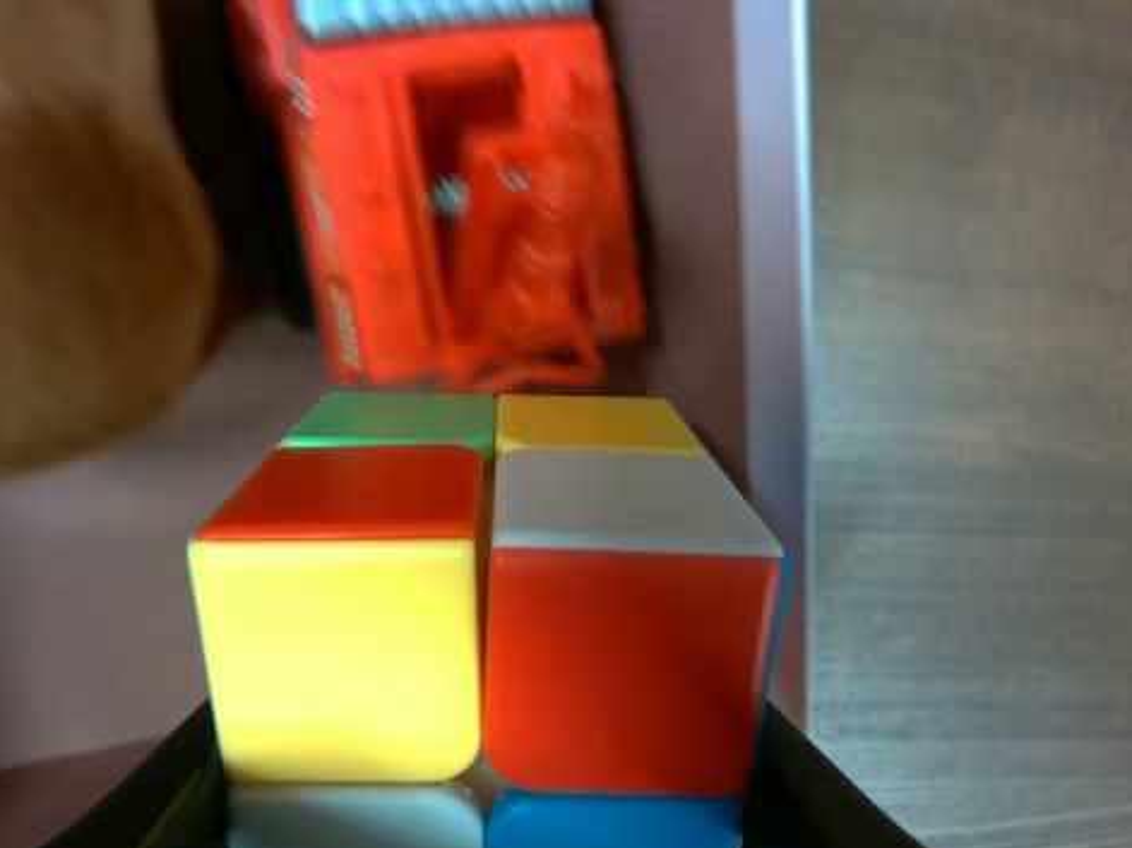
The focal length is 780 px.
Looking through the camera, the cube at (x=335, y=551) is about 7 cm away.
